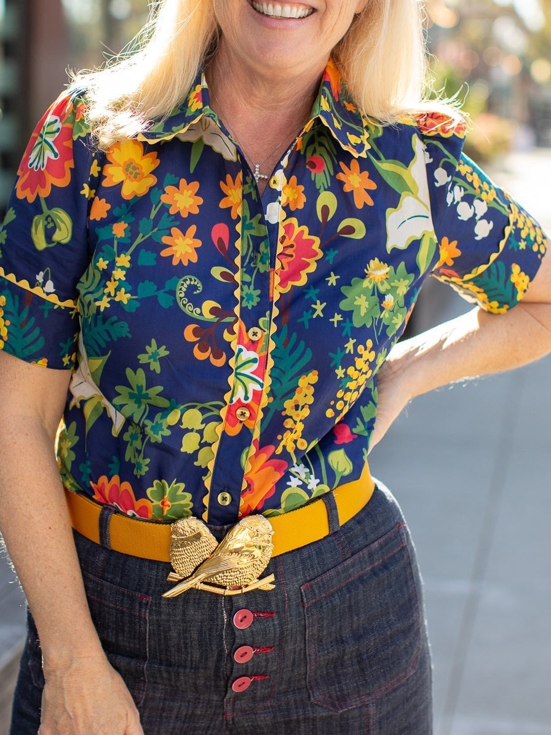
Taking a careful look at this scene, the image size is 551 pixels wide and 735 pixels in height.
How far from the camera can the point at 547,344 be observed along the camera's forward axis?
2115 millimetres

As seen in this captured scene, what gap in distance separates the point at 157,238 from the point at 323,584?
53 centimetres

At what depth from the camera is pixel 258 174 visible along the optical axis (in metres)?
1.69

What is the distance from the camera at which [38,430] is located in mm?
1650

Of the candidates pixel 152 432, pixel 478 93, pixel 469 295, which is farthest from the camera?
pixel 478 93

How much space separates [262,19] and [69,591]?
82 cm

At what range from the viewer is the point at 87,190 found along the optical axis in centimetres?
159

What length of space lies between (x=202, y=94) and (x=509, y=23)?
50748 millimetres

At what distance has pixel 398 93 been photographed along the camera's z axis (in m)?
1.81

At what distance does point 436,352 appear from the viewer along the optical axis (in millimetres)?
2124

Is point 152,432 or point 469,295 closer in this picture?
point 152,432

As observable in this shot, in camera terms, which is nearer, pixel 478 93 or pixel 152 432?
pixel 152 432

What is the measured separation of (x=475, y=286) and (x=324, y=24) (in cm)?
52

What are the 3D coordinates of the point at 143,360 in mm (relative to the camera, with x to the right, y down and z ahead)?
(-175, -9, 1617)

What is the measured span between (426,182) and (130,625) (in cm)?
76

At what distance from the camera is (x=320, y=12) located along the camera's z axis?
1.68m

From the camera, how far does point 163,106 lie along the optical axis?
5.44 feet

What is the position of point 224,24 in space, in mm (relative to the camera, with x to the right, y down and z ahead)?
(-71, -481, 1691)

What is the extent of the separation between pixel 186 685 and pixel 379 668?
0.28 m

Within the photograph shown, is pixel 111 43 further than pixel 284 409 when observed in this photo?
Yes

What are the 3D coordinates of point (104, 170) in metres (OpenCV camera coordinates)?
(-0.23, -0.26, 1.61)

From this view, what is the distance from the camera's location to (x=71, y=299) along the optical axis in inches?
64.2

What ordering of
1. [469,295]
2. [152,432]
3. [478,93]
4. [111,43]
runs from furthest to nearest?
[478,93], [111,43], [469,295], [152,432]
